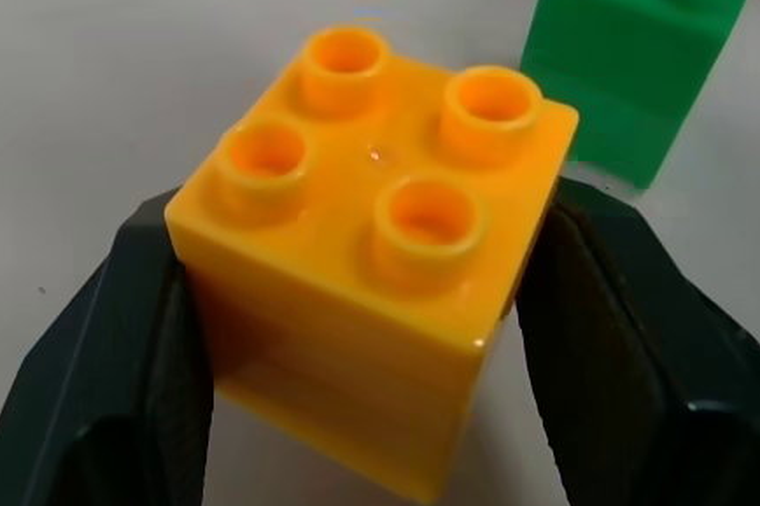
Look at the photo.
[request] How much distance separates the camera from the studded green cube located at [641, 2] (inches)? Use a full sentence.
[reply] Measured from the camera, the studded green cube located at [641, 2] is 4.5 in away.
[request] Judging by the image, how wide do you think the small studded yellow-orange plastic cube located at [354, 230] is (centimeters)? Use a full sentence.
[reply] The estimated width of the small studded yellow-orange plastic cube located at [354, 230] is 3.5 cm.
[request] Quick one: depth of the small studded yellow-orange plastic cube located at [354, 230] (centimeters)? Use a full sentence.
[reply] The camera sees the small studded yellow-orange plastic cube located at [354, 230] at a depth of 7.0 cm.
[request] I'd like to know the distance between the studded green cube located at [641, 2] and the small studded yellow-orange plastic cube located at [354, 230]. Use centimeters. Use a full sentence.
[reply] Taking depth into account, the studded green cube located at [641, 2] and the small studded yellow-orange plastic cube located at [354, 230] are 7.7 cm apart.
